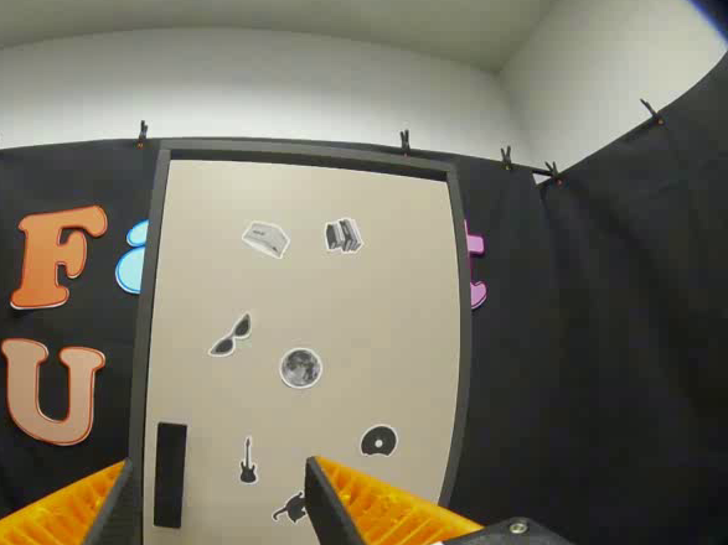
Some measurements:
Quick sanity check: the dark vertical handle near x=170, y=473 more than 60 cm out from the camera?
No.

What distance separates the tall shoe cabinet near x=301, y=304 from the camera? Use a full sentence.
The distance from the camera to the tall shoe cabinet near x=301, y=304 is 40.1 cm.

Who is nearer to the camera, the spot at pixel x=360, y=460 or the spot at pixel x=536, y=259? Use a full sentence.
Out of the spot at pixel x=360, y=460 and the spot at pixel x=536, y=259, closest to the camera is the spot at pixel x=360, y=460.

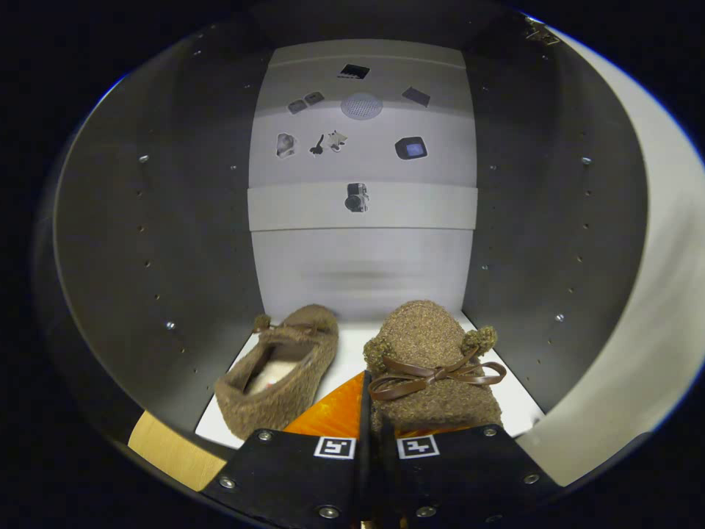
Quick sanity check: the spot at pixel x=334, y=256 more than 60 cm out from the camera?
No.

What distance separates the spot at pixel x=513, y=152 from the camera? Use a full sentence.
The distance from the camera to the spot at pixel x=513, y=152 is 19.6 cm.

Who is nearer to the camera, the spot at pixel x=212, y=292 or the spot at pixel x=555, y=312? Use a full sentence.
Out of the spot at pixel x=212, y=292 and the spot at pixel x=555, y=312, closest to the camera is the spot at pixel x=555, y=312.

